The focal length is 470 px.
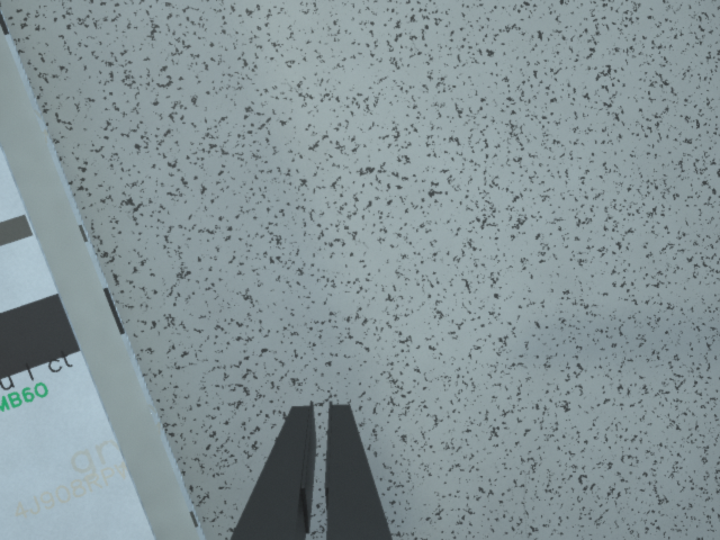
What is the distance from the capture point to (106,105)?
6.04 inches

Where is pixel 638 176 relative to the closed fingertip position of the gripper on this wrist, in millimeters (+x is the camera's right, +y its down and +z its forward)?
(115, -77, 50)

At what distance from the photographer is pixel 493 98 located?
0.557 feet

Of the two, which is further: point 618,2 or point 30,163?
point 618,2

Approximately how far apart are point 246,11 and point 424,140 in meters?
0.074

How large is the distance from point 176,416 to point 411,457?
0.082 m

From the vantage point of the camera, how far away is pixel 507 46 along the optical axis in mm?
170

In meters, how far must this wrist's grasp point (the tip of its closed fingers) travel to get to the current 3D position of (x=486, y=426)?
0.073

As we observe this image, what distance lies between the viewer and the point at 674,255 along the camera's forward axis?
0.180m

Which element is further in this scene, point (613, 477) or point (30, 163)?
point (613, 477)

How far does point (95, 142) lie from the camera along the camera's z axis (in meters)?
0.153

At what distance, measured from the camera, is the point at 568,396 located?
175 mm

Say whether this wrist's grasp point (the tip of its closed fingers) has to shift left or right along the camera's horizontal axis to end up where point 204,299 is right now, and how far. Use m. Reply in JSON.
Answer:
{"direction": "left", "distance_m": 0.042}

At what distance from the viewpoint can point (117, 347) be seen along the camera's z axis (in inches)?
5.85

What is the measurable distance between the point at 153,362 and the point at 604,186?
173 millimetres

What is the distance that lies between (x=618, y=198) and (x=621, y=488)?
0.360ft

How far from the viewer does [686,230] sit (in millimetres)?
180

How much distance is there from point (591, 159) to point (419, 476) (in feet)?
0.434

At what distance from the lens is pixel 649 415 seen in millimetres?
179

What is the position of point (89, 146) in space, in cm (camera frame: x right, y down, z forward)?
(-8.8, -4.0, 15.3)

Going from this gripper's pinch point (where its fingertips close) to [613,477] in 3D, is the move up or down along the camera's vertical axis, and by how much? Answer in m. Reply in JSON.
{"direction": "down", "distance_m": 0.037}

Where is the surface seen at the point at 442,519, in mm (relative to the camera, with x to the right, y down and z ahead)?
(30, 90, 170)

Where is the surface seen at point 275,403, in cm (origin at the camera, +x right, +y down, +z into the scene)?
(-2.9, 4.6, 16.2)

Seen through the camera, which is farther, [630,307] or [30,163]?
[630,307]

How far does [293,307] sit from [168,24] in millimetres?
103
